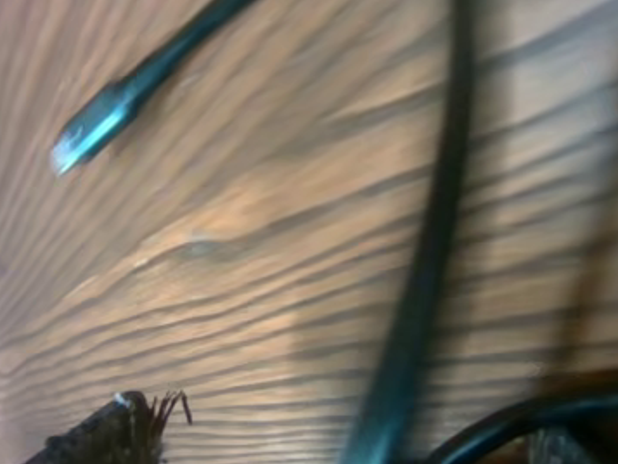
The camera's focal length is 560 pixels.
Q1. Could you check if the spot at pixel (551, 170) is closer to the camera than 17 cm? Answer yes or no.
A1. yes

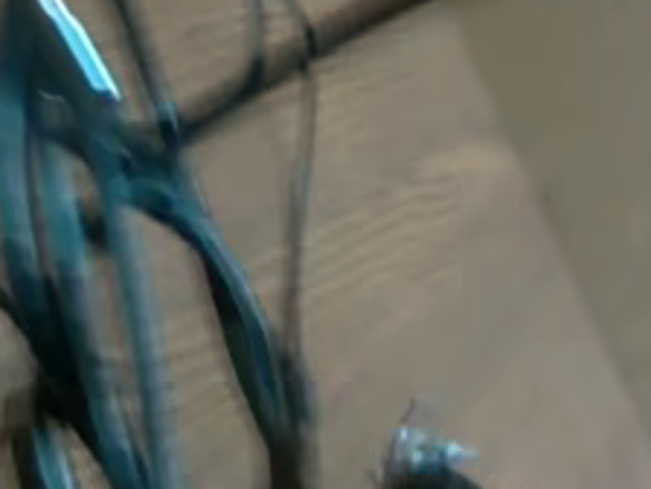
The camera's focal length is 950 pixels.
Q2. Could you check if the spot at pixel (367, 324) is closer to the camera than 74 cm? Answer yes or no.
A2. yes

